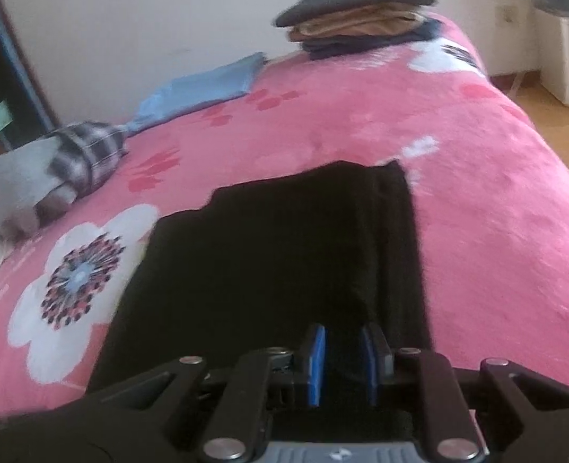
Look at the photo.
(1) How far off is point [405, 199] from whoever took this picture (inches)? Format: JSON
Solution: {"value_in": 10.6}
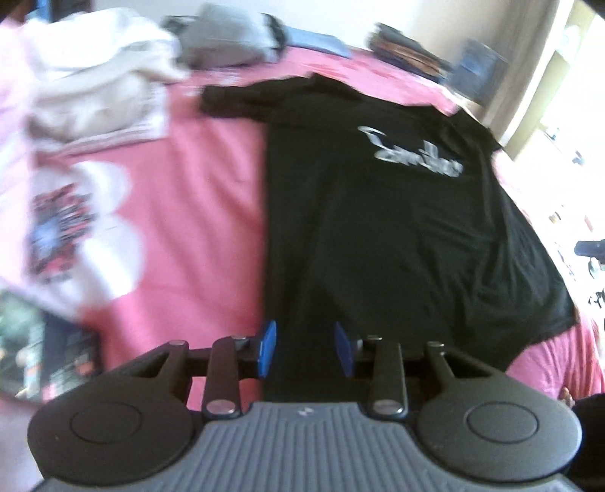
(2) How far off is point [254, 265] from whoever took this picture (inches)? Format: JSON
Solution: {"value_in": 9.2}
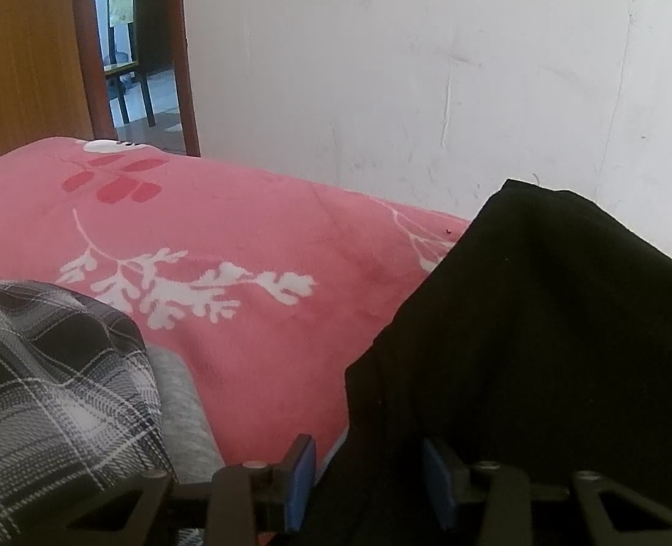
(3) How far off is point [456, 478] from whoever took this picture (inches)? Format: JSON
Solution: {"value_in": 3.7}
